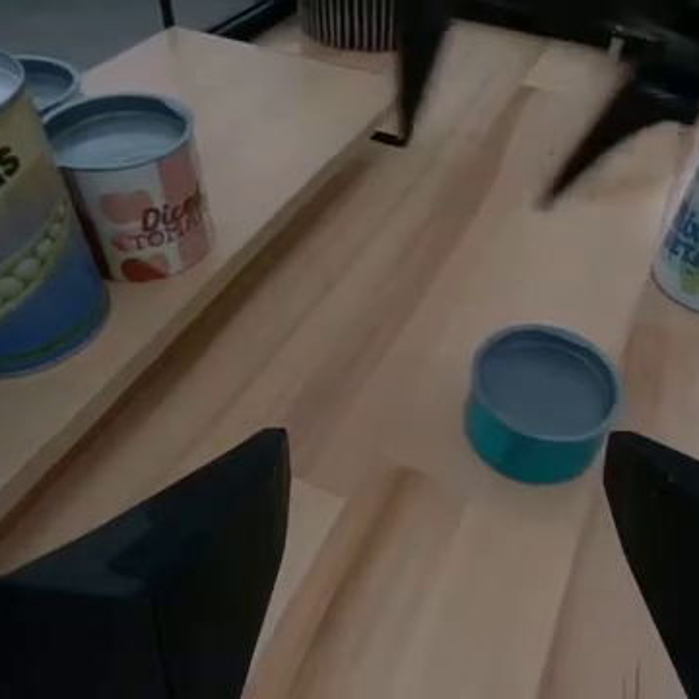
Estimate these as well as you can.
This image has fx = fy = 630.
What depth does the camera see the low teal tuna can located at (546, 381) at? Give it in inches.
11.3in.

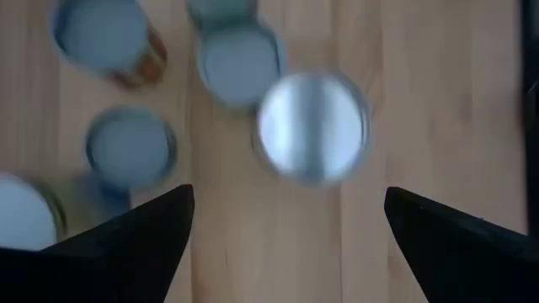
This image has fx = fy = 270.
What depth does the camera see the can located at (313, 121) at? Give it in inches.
6.4in.

